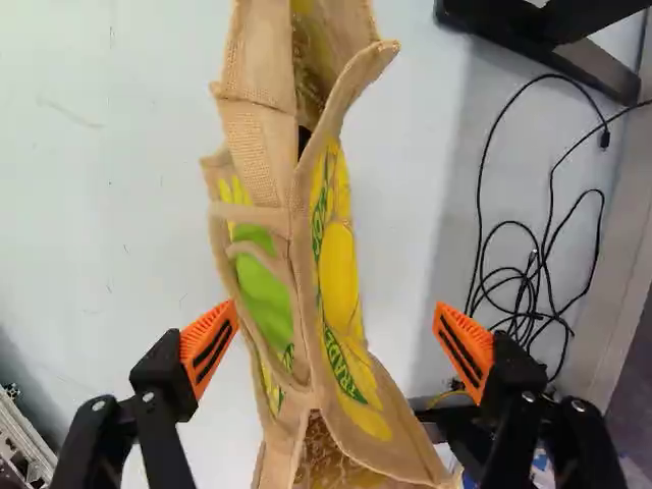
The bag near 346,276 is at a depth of 39.3 centimeters.
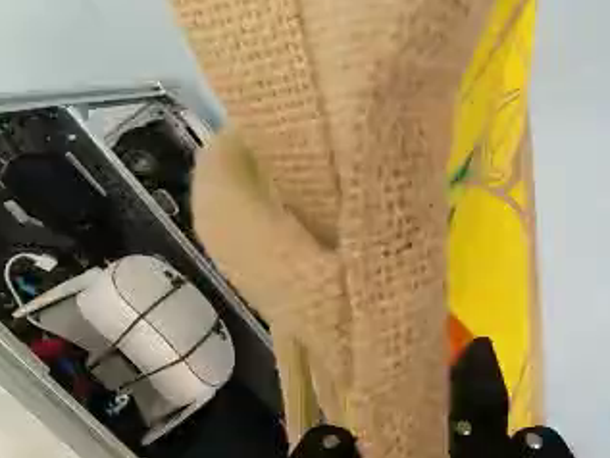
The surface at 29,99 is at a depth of 53.6 centimeters.
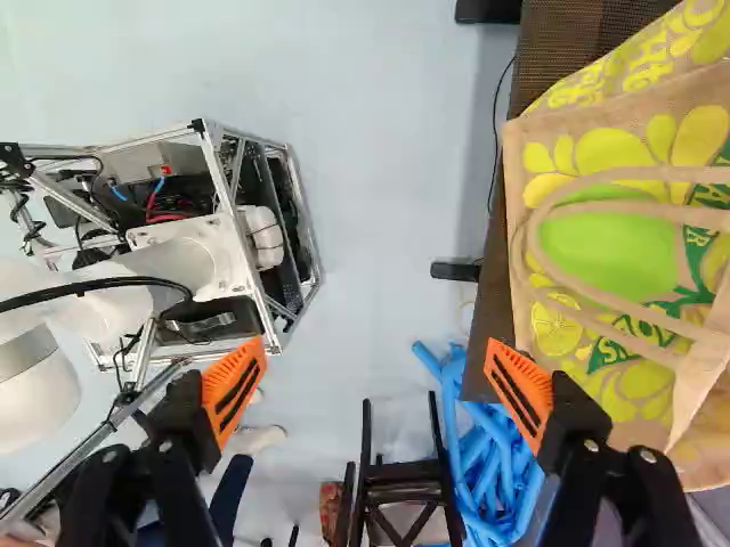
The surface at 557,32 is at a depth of 39.2 centimeters.
